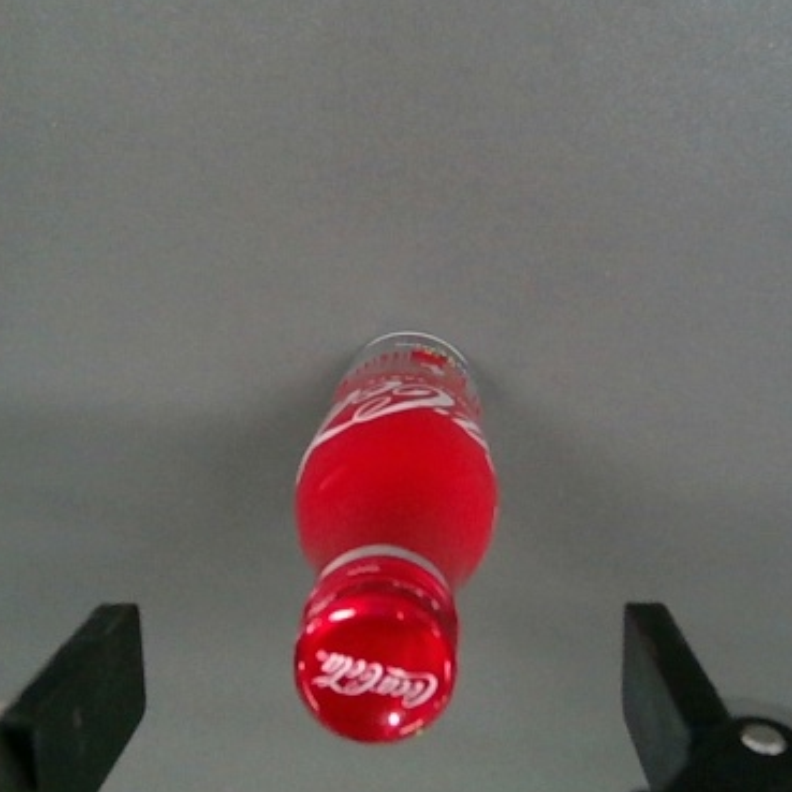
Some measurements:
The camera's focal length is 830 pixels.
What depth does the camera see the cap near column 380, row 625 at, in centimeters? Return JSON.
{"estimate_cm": 14.0}

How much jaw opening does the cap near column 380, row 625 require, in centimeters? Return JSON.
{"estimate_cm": 2.7}

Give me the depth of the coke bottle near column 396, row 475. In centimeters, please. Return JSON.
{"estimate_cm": 18.8}

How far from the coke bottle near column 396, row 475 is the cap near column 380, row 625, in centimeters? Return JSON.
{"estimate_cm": 5.0}

